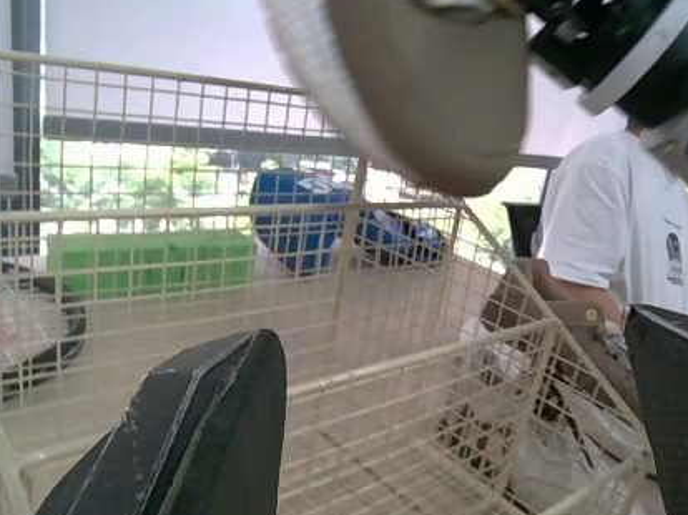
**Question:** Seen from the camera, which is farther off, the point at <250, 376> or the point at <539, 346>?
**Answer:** point at <539, 346>

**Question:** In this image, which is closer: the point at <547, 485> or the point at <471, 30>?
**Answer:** point at <471, 30>

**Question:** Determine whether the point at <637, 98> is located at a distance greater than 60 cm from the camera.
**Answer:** No.

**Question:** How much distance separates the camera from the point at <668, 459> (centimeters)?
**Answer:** 8.5

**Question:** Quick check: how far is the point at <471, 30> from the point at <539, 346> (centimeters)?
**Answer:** 17.2

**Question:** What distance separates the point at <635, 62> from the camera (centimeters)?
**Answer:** 25.5

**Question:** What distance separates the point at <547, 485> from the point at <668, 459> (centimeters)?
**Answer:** 32.7

